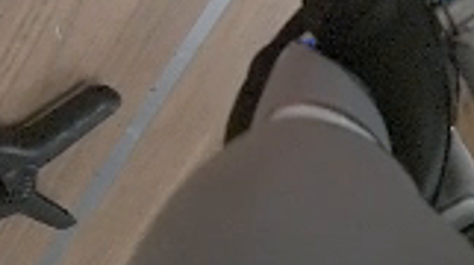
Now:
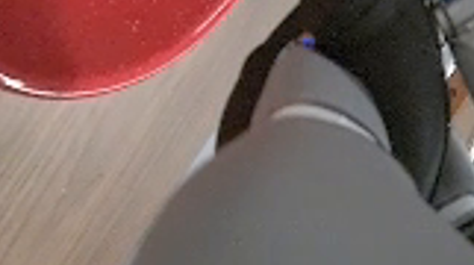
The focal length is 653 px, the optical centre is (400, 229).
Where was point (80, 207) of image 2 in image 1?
out of view
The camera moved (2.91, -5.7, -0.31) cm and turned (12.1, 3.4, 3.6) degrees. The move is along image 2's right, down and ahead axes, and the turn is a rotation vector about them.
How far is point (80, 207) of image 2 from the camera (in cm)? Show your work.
Same point in image 1: out of view, so can't triangulate
Depth ≈ 35.0 cm
